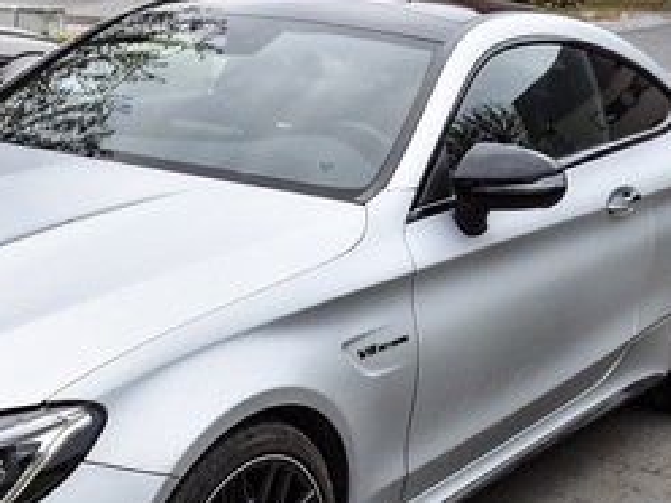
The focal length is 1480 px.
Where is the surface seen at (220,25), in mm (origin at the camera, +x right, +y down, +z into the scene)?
(-372, -724, 4801)

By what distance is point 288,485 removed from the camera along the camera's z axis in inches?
134

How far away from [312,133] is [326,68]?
31 cm

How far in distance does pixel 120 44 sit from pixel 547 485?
2.10 meters

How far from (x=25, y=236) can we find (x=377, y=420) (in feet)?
3.22

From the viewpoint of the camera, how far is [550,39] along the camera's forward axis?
4985 mm

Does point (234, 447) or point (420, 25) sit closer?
point (234, 447)

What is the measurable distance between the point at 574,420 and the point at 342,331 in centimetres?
151

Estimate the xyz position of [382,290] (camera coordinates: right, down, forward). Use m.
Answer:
(0.12, 0.10, 3.73)

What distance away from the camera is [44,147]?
4.37 meters

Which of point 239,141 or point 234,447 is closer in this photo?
point 234,447

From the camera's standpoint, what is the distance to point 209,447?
10.2 feet

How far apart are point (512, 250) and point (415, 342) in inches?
24.2

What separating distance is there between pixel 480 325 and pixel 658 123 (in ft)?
5.91

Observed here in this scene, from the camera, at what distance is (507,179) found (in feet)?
13.2

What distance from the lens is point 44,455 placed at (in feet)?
9.36

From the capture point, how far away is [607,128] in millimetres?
5211

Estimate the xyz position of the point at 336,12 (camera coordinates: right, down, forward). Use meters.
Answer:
(0.00, -0.75, 4.75)

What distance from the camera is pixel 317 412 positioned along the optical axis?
348 centimetres

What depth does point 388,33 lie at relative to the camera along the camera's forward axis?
4.58 meters

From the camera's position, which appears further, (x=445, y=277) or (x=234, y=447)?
(x=445, y=277)
